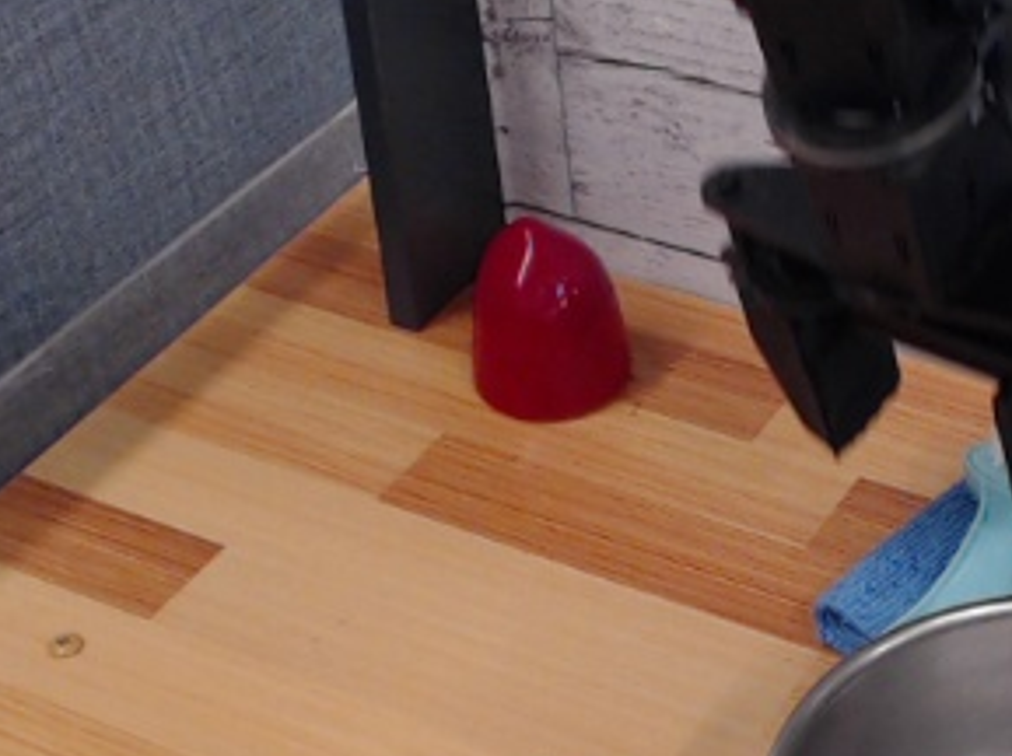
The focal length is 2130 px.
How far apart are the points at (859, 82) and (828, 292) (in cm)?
7.8
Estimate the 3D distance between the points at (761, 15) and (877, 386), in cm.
13.2
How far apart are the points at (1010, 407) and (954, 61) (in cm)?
7.0
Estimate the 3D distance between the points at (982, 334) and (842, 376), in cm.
5.0
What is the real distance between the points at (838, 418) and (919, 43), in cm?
12.3
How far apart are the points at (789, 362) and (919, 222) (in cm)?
7.2
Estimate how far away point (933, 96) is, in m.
0.376
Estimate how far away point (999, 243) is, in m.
0.415
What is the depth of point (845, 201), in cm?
40.0
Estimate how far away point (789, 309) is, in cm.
44.3
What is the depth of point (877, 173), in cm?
38.6
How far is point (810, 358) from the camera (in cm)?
45.6
